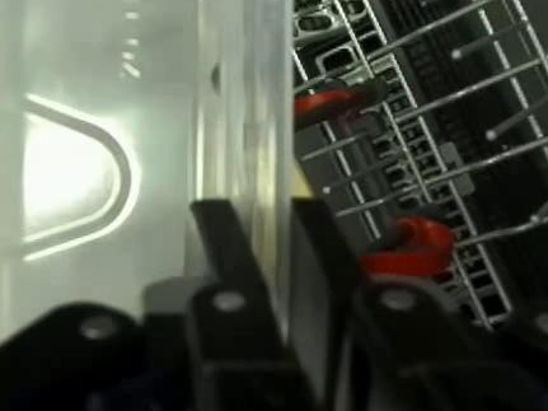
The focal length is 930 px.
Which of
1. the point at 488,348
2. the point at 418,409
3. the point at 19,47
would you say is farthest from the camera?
the point at 19,47

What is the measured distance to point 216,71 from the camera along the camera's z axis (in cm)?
18.2

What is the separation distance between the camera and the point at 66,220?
18.6 centimetres

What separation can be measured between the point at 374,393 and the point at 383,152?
41.4 centimetres

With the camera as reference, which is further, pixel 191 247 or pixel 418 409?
pixel 191 247

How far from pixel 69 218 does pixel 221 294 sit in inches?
2.49

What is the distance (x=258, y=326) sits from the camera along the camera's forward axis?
0.13 meters

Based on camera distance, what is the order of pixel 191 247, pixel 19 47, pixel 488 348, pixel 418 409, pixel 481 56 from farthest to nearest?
pixel 481 56 > pixel 19 47 > pixel 191 247 > pixel 488 348 > pixel 418 409

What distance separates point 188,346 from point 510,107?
43.1 centimetres

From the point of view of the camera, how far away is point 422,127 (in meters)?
0.53

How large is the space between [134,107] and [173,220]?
0.02 metres

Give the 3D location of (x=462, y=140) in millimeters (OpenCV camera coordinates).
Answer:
(98, -35, 530)

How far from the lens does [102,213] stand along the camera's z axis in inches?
7.31

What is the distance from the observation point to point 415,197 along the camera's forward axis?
0.54 metres

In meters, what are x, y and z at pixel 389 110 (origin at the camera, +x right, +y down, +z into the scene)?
(0.061, -0.053, 0.531)

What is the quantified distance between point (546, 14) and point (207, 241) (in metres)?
0.39

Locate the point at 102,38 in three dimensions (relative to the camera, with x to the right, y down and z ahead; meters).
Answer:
(-0.035, -0.034, 0.188)

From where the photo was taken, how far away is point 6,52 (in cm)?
19.0

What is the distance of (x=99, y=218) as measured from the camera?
0.610 ft

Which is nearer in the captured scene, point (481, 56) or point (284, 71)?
point (284, 71)

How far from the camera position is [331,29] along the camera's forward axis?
53.8cm
